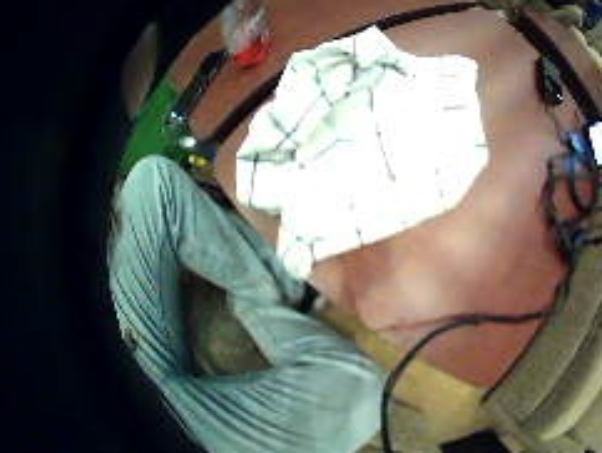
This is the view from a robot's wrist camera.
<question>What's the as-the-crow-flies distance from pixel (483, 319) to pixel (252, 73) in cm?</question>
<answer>55.8</answer>
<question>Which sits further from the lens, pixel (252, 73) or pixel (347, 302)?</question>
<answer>pixel (252, 73)</answer>
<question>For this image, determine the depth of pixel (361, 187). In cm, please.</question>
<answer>25.2</answer>
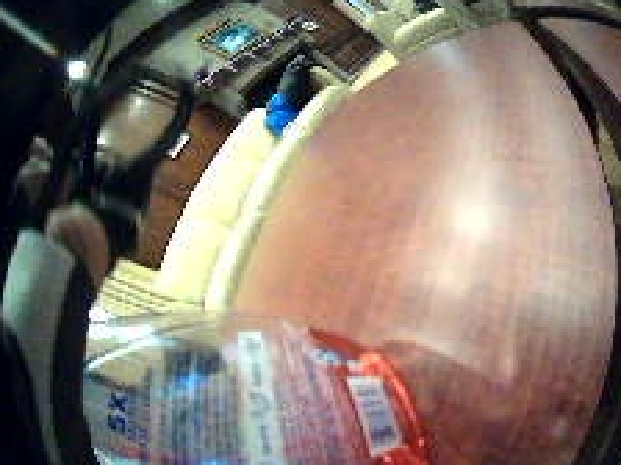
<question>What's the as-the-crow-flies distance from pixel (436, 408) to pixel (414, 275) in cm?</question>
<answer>7.4</answer>
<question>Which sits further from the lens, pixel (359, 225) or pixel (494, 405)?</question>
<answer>pixel (359, 225)</answer>
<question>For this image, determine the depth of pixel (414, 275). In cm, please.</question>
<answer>11.8</answer>
